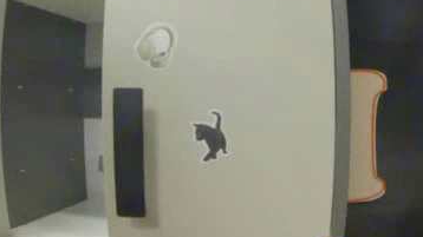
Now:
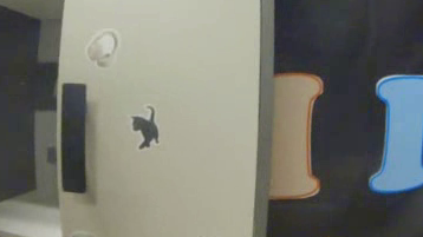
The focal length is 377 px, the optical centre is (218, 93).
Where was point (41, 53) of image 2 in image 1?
[88, 58]
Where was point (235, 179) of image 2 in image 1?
[310, 187]
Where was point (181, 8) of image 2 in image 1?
[242, 1]
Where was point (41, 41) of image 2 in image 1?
[87, 46]
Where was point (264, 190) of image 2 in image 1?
[342, 193]
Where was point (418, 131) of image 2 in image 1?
out of view
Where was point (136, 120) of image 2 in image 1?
[199, 128]
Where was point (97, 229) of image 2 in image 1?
out of view
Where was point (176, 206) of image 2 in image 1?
[245, 218]
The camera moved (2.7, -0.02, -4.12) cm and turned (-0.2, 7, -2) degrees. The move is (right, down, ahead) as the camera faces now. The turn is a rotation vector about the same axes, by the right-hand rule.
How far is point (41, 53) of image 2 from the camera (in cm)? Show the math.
Match in image 1: (88, 58)
Lens distortion: too large to triangulate
Estimated depth ~ 76.4 cm
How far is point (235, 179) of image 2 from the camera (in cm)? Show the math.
Match in image 1: (310, 187)
Lens distortion: too large to triangulate
Estimated depth ~ 45.2 cm
